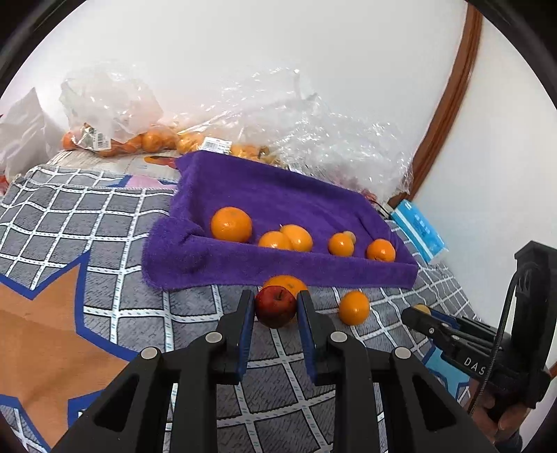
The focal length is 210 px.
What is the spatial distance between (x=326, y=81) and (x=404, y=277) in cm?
45.1

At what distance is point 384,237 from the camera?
0.33 meters

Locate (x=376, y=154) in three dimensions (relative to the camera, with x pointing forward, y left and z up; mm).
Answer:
(369, -202, 176)

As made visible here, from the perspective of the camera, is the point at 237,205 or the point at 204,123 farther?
the point at 204,123

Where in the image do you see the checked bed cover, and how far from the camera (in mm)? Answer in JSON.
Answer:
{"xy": [104, 223], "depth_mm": 164}

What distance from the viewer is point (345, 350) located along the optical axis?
0.217 feet

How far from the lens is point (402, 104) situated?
460 mm

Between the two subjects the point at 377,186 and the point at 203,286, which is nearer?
the point at 203,286

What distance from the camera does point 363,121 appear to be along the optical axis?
12.58 inches

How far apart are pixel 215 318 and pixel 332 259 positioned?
120 mm

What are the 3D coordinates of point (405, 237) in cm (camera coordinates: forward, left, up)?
(41.1, -28.7, 1.0)

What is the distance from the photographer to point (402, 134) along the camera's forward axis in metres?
0.54

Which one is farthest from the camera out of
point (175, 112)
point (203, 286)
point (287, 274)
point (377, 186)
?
point (377, 186)

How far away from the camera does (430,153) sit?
0.56 metres

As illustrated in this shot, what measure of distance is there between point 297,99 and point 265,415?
50.5 centimetres

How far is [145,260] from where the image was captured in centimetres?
13.4

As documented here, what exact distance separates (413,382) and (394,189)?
2.022 feet

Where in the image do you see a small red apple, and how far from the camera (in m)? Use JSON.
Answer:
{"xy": [276, 307], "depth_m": 0.109}

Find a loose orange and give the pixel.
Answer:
(287,281)

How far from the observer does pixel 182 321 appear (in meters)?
0.14
